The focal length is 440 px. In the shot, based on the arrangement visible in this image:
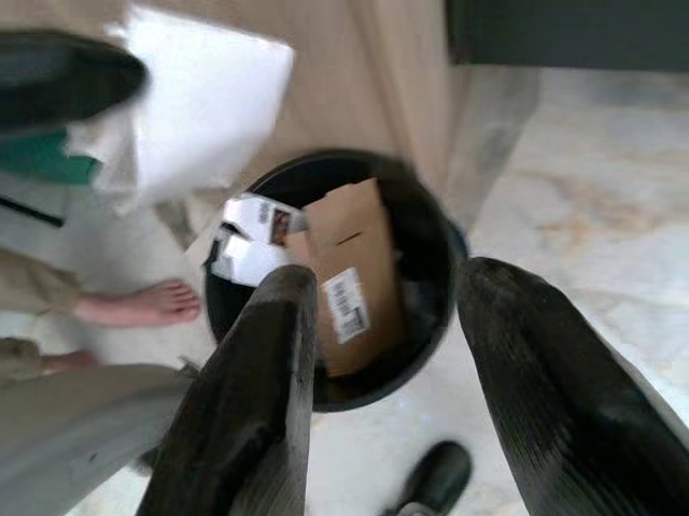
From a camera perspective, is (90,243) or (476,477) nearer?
(476,477)

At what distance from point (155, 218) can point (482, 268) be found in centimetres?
98.1

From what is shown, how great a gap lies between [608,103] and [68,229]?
3.906ft

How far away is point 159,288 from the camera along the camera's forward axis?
2.831 feet

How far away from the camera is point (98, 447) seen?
0.291m

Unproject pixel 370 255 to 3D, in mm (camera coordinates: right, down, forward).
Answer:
(39, 3, 561)

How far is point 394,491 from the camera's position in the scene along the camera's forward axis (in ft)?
2.247

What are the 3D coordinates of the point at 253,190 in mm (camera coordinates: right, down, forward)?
(-106, -76, 531)

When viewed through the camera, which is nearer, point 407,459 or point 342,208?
point 342,208

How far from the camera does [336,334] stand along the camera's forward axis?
56.9 centimetres

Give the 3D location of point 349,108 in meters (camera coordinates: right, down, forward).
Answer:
(0.009, -0.142, 0.428)

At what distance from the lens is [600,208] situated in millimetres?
719

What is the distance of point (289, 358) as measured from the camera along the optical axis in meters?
0.064

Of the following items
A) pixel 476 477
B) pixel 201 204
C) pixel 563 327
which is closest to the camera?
pixel 563 327

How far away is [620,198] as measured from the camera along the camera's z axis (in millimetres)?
718

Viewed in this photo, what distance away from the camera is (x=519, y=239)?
0.735 meters

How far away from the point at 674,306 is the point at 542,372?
0.744 m

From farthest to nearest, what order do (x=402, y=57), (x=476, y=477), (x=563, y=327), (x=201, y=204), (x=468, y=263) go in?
(x=201, y=204) > (x=476, y=477) > (x=402, y=57) > (x=468, y=263) > (x=563, y=327)

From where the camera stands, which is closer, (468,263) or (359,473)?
(468,263)

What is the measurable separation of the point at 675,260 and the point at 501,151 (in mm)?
324

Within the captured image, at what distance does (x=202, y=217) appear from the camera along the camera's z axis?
0.921 meters

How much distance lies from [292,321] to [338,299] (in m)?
0.495

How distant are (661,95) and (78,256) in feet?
4.103
